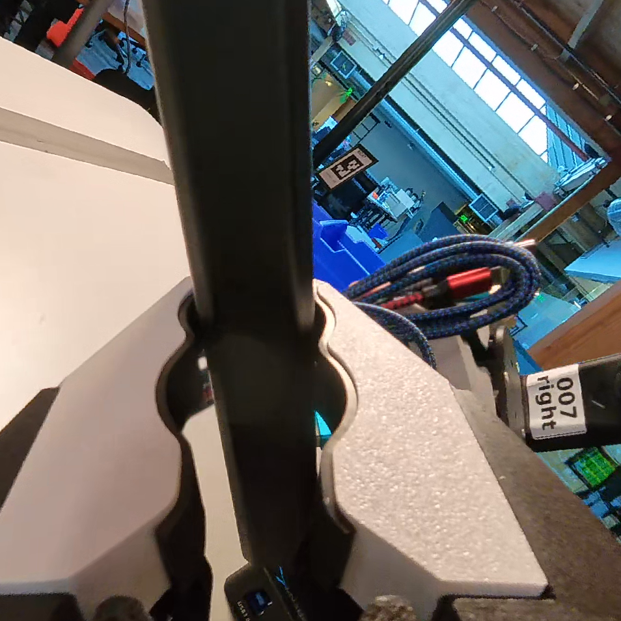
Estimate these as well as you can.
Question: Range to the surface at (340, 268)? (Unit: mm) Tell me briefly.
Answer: Estimated at 501 mm.

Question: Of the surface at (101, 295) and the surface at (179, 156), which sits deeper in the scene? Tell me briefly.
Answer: The surface at (101, 295) is more distant.

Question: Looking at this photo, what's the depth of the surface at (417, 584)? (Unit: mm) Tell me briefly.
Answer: Close to 64 mm.

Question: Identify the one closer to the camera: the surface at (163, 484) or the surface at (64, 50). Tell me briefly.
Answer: The surface at (163, 484) is closest.

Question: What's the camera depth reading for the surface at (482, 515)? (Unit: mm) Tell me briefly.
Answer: That's 73 mm.

